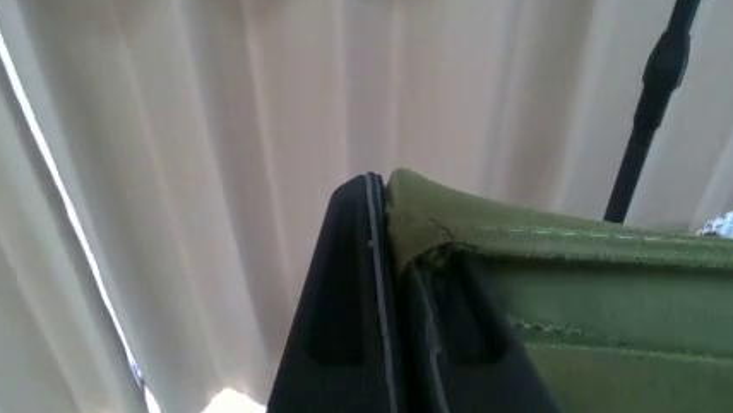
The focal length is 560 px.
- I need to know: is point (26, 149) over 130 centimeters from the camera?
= no
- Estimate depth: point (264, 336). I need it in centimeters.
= 95.7
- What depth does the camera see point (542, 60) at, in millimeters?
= 807
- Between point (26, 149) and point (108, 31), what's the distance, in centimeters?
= 18.2
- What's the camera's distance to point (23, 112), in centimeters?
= 62.2
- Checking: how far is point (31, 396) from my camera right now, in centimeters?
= 87.9
